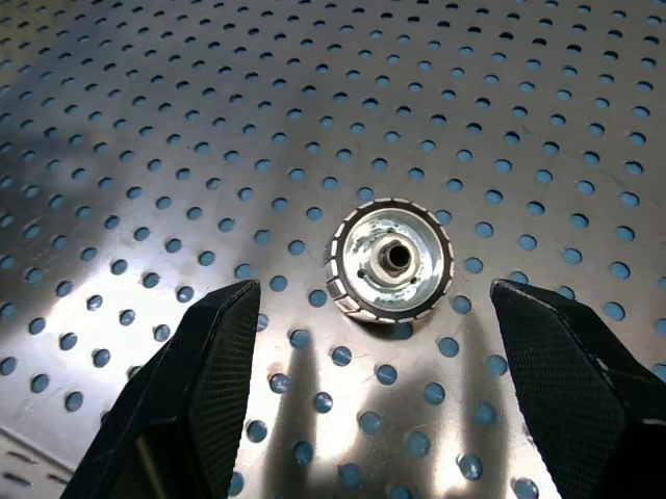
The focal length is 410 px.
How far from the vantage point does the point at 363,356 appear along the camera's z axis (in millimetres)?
134

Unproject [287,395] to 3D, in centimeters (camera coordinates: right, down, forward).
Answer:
(-1.2, 4.7, 13.1)

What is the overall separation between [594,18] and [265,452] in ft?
0.790

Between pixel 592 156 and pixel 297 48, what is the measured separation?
143 mm

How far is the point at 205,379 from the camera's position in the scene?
6.6 cm

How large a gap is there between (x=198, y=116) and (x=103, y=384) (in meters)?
0.120

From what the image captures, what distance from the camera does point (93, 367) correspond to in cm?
14.0

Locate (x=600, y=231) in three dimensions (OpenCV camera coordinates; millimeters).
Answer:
(100, -6, 147)

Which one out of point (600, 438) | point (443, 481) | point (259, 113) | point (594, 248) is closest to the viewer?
point (600, 438)

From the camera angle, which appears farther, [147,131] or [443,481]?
[147,131]

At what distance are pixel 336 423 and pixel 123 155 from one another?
0.479 ft

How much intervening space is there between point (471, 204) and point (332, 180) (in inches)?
2.18

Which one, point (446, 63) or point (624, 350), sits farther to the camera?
point (446, 63)

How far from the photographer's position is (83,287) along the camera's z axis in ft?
0.508

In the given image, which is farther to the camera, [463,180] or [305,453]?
[463,180]

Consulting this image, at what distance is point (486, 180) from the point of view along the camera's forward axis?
6.32 inches

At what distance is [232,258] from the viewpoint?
15.5 centimetres

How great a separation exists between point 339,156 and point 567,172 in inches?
3.57

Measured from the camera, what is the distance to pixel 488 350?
13.1cm

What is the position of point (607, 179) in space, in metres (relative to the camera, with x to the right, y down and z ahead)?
(0.109, -0.027, 0.156)

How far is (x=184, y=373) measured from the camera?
65 mm

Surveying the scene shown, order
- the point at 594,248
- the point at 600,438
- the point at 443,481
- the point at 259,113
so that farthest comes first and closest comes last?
the point at 259,113 > the point at 594,248 > the point at 443,481 > the point at 600,438

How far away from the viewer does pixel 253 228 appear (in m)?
0.160
